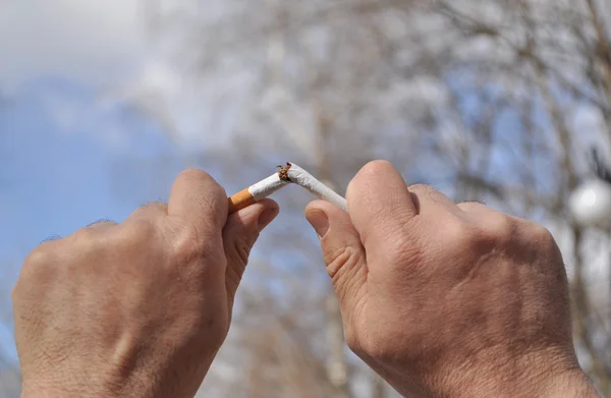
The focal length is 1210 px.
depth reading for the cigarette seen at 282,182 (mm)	584
